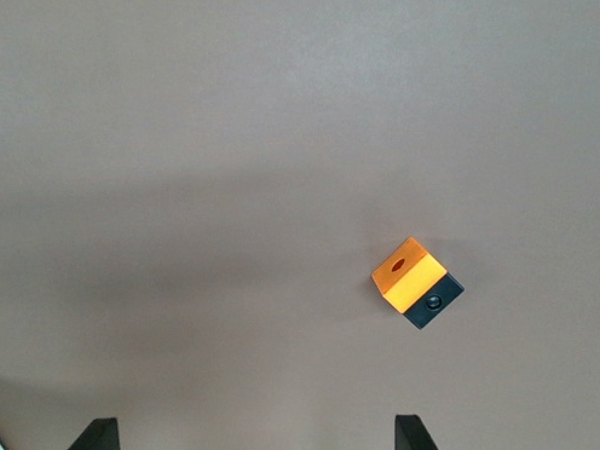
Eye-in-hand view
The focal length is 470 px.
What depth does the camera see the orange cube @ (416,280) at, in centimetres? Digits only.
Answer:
53
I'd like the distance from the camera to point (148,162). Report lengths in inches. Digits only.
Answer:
22
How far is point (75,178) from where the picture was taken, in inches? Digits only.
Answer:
22
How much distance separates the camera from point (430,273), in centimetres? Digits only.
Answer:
53
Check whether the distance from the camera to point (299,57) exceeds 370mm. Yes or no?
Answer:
yes
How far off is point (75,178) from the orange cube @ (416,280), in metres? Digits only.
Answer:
0.42
